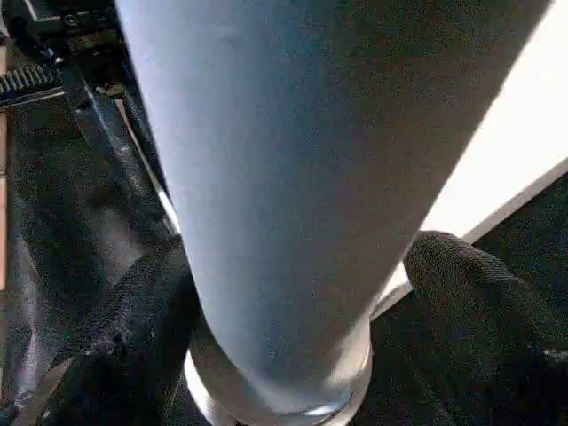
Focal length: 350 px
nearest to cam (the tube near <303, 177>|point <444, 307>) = the tube near <303, 177>
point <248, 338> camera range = 2.8 in
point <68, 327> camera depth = 6.1 in
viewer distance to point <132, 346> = 2.4 in
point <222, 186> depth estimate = 1.8 in
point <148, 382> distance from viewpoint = 2.6 in
